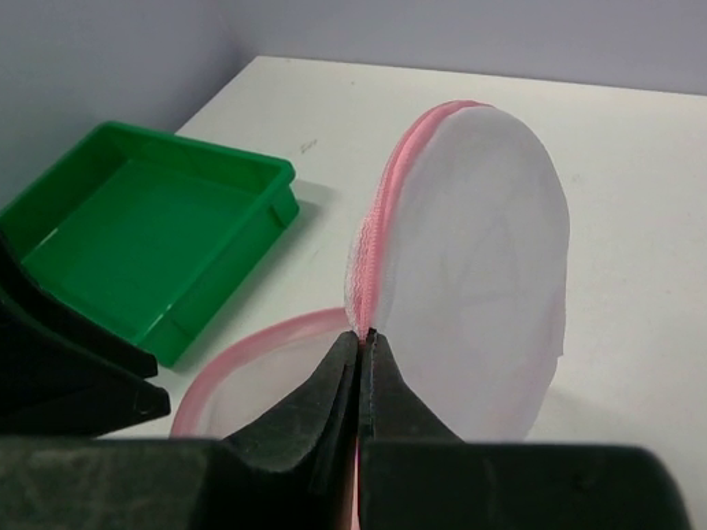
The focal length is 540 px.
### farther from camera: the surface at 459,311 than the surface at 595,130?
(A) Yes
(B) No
B

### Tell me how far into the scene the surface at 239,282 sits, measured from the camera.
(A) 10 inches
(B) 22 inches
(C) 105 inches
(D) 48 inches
B

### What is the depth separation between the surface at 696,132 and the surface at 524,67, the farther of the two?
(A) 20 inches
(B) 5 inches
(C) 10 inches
B

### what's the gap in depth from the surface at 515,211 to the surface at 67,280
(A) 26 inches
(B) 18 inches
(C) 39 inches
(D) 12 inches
B

